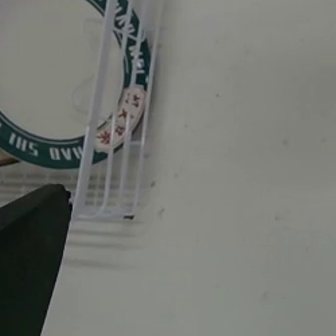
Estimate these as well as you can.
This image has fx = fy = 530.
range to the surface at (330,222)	40 cm
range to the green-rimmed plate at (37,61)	44 cm
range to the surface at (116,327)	48 cm
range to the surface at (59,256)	15 cm
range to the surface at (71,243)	52 cm
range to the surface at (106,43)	45 cm
